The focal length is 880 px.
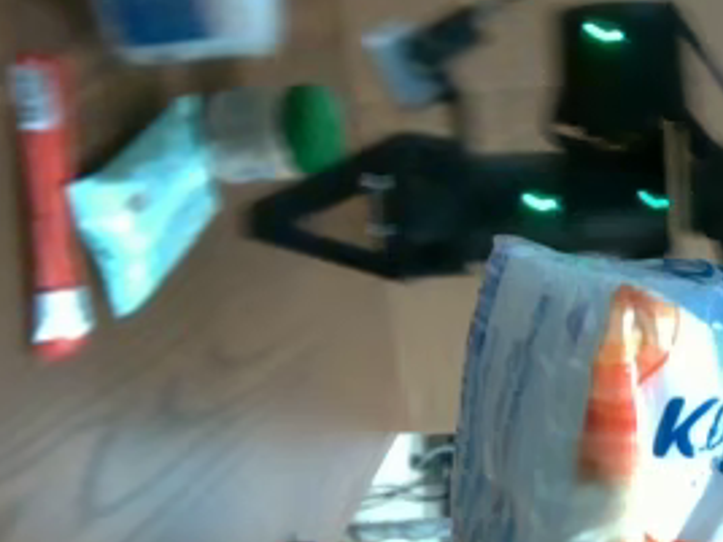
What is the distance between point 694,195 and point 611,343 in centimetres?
34.5

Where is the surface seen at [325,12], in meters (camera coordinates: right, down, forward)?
(-0.031, -0.261, 0.923)

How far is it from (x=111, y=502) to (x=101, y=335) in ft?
0.32

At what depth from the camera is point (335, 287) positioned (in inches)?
35.65

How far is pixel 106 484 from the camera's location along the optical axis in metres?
0.54

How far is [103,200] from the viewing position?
0.53 meters

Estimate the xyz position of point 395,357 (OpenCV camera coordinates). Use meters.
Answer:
(0.045, 0.104, 1.068)

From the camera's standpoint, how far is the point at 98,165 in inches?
22.07

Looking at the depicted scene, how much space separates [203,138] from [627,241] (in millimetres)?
328

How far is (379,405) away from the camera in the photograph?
39.43 inches

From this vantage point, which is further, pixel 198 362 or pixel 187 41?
pixel 198 362

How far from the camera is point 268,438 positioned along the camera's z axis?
2.412ft

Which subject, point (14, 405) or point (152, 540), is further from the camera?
point (152, 540)

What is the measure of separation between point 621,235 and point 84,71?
331 mm

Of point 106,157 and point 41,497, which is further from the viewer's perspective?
point 106,157

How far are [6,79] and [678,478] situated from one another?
47.5 cm

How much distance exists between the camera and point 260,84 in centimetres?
76.9

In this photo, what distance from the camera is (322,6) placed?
91.6 cm

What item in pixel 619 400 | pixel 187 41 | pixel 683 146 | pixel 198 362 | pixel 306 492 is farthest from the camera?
pixel 306 492

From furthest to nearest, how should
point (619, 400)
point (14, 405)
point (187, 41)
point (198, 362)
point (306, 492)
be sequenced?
point (306, 492) → point (198, 362) → point (187, 41) → point (14, 405) → point (619, 400)

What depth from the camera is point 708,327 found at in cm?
8.2

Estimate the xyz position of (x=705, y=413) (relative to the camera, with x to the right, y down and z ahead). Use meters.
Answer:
(0.035, 0.015, 0.085)

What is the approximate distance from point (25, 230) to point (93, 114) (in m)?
0.10
